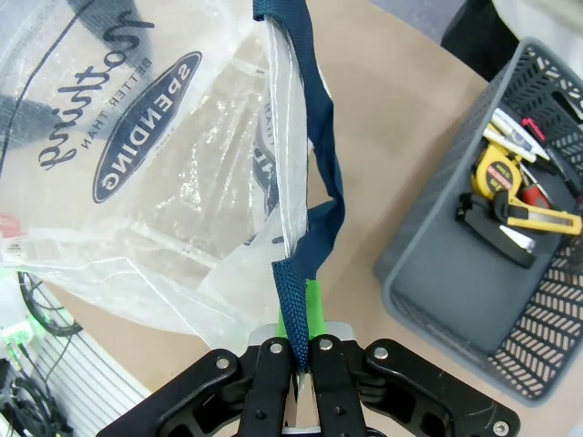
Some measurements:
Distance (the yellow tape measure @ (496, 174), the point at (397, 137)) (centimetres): 12.5
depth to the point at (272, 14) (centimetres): 9.0
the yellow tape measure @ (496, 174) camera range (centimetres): 30.9
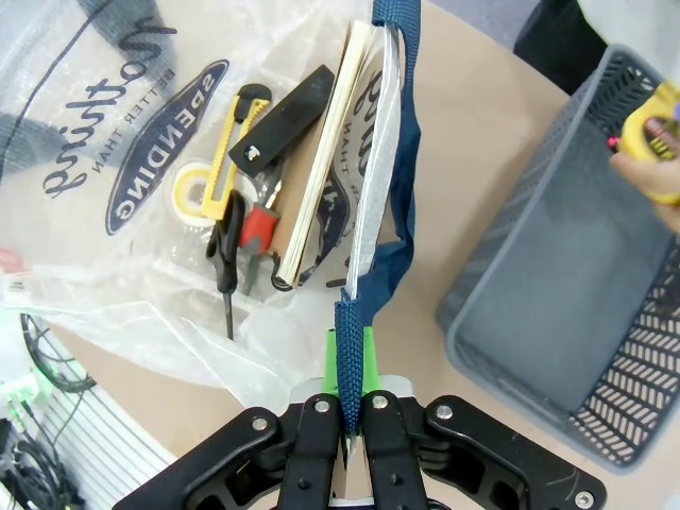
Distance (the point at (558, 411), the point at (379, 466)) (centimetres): 35.0
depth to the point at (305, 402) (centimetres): 10.8
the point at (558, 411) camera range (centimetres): 33.4
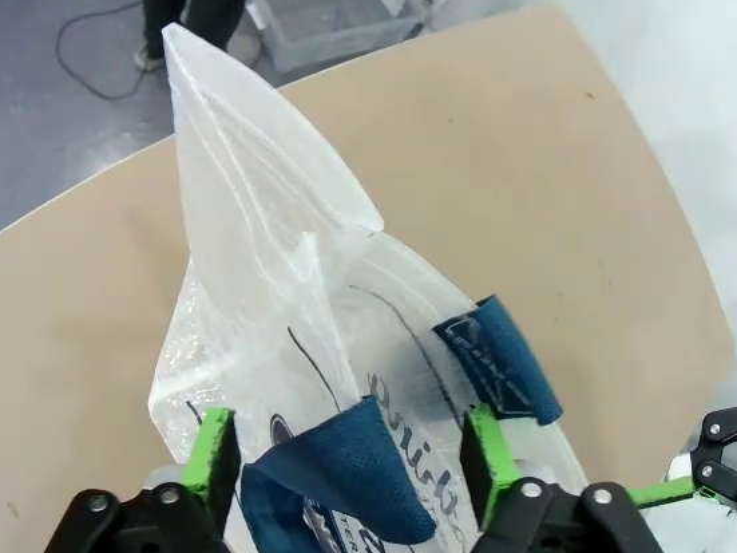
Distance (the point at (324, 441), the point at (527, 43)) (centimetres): 54.6
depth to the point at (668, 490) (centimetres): 15.8
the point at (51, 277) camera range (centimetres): 31.1
